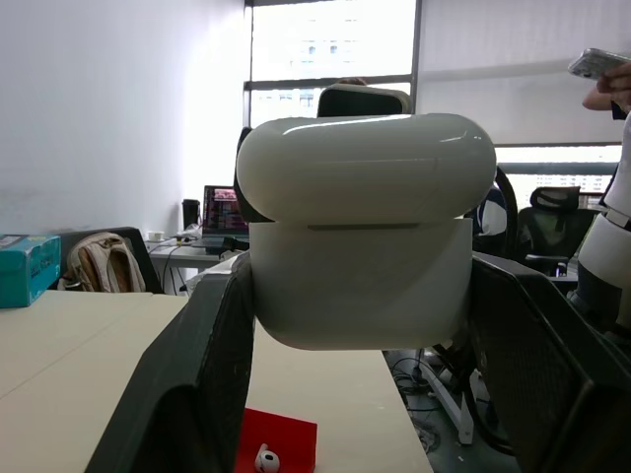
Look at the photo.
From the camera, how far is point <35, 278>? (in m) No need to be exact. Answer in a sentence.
Point <35, 278> has a depth from the camera of 0.74 metres.
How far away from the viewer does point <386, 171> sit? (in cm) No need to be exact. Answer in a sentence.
Point <386, 171> sits 7 centimetres from the camera.
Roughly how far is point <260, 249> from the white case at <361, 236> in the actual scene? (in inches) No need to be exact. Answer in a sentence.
A straight line from point <260, 249> to the white case at <361, 236> would be 1 inch long.
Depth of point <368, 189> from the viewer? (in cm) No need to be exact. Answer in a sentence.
The z-distance from the camera to point <368, 189> is 7 centimetres.
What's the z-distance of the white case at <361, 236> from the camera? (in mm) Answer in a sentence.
Along the camera's viewing axis, the white case at <361, 236> is 85 millimetres out.
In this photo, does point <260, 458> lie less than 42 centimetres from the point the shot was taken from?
yes
